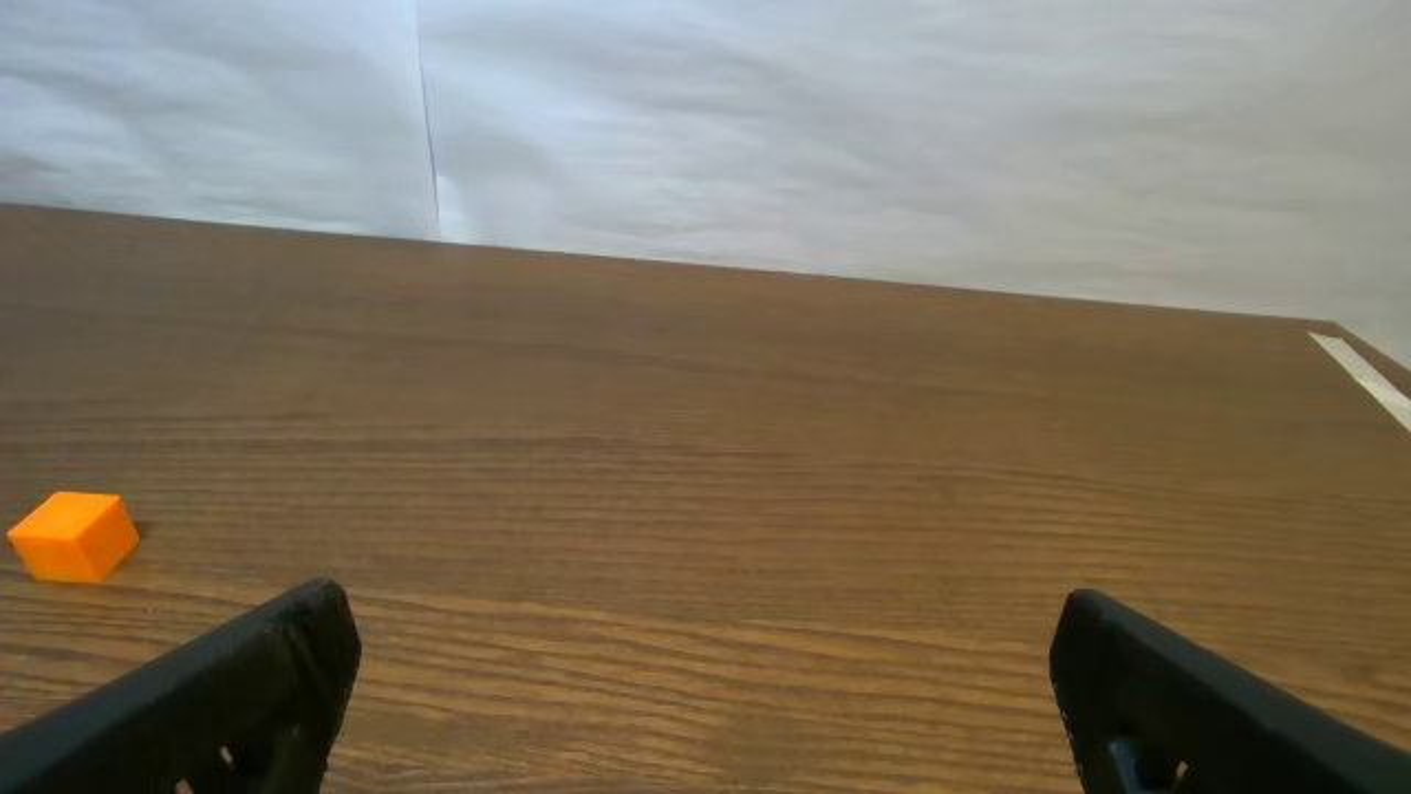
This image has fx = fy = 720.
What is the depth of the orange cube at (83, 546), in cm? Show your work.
Real size ≈ 3.9 cm
Endpoints: (47, 501), (107, 574)
Apparent size = √((107 − 47)² + (574 − 501)²) = 94 px
Depth = focal length × real size ÷ apparent size = 720 × 3.9 ÷ 94 = 29.9 cm
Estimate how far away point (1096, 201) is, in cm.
59.4
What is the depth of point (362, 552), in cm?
32.9
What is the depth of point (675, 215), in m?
0.611
